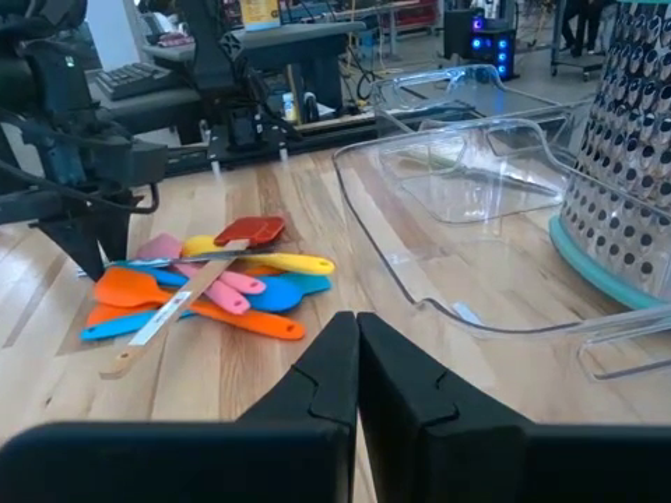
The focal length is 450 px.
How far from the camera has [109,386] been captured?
12.36 inches

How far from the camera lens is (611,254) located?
12.79 inches

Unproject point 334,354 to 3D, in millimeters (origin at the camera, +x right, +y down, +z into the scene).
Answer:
(0, 18, 78)

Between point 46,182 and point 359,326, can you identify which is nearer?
point 359,326

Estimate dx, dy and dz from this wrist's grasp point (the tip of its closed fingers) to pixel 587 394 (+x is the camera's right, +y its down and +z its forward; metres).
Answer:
(0.141, 0.064, 0.159)

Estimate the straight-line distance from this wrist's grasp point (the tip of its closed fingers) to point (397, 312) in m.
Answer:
0.250

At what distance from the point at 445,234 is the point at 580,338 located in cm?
17.2

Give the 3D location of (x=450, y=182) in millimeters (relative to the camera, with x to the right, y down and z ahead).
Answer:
(139, -83, 557)

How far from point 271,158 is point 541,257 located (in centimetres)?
45.3

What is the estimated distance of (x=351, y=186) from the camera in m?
0.585

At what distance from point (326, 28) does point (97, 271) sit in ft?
3.227

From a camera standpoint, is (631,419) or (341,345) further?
(631,419)

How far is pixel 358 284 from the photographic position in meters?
0.393

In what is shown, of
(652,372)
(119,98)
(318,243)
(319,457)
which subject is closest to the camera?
(319,457)

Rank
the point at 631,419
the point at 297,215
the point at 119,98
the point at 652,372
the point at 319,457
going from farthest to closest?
1. the point at 119,98
2. the point at 297,215
3. the point at 652,372
4. the point at 631,419
5. the point at 319,457

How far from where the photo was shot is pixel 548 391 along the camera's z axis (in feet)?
0.897

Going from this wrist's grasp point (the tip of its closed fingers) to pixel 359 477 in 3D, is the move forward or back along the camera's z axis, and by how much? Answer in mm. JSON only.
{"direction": "forward", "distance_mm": 127}

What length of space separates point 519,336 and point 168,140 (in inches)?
36.95

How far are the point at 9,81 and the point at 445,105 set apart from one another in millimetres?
628

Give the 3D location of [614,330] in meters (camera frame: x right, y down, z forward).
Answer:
(0.185, 0.053, 0.309)

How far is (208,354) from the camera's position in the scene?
33.3 centimetres

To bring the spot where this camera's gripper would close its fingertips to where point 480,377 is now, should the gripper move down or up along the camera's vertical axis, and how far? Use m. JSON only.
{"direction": "down", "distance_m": 0.060}

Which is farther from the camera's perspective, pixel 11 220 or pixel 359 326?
pixel 11 220

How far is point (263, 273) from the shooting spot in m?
0.402

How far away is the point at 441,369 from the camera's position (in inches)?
2.82

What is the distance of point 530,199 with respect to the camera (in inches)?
19.53

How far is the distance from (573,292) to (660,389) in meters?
0.097
